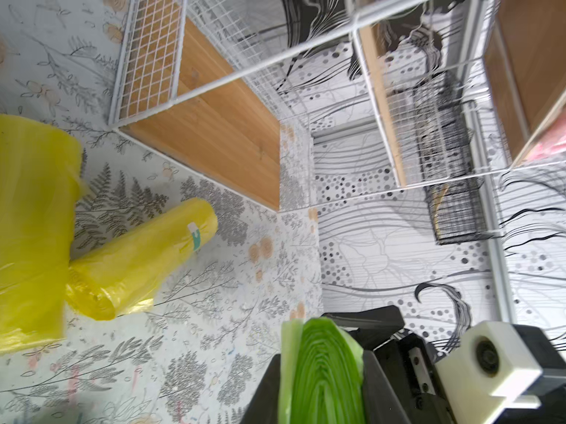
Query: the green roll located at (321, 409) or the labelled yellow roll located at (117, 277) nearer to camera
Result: the green roll
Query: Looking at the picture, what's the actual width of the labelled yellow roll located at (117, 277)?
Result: 5.2 cm
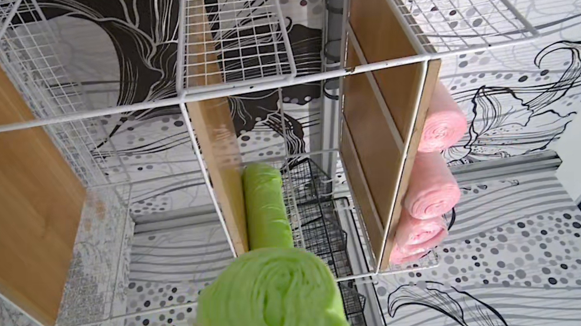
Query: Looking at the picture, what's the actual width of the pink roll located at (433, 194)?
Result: 4.7 cm
